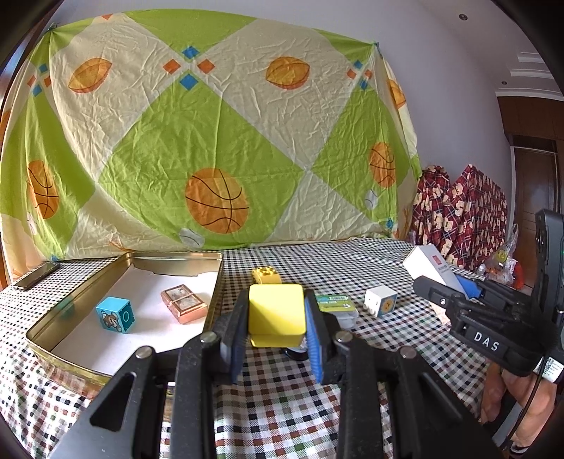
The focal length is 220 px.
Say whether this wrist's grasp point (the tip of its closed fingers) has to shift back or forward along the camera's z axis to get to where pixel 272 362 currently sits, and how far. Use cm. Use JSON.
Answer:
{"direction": "forward", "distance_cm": 6.2}

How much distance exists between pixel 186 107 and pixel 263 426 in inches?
22.73

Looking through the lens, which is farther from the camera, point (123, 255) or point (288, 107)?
point (288, 107)

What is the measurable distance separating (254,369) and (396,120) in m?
0.900

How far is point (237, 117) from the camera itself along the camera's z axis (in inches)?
18.08

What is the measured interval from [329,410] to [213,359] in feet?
0.427

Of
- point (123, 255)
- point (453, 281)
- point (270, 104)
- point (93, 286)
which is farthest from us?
point (270, 104)

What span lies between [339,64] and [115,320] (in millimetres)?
853

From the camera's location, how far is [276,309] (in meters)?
0.105

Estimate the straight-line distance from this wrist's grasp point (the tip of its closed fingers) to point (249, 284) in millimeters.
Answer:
247

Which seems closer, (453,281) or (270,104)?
(453,281)

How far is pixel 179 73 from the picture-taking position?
1.221 ft

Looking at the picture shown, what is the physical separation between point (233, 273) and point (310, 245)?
266mm

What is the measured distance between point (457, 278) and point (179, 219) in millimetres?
529

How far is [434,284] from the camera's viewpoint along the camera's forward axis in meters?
0.145

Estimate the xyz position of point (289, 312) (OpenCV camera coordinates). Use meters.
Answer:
(0.007, 0.036, 0.104)

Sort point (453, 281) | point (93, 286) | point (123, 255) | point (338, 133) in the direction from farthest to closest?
point (338, 133) → point (123, 255) → point (93, 286) → point (453, 281)

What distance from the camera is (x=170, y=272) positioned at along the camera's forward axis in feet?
1.199

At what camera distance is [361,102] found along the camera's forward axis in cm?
56.9

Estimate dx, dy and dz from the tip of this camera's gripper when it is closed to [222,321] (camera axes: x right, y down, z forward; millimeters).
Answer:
(-24, 1, -40)

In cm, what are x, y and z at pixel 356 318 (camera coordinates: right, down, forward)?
(9.9, 9.4, 24.0)

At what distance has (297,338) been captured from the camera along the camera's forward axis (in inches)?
4.04

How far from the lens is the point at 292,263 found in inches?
18.68

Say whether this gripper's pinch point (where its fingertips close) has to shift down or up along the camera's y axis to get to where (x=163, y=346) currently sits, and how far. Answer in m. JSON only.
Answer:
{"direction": "down", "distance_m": 0.078}

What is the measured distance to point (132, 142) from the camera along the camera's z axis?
0.382 meters

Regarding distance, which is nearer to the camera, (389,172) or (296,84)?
(296,84)

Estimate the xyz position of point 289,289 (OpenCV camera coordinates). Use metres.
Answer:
(0.007, 0.025, 0.113)
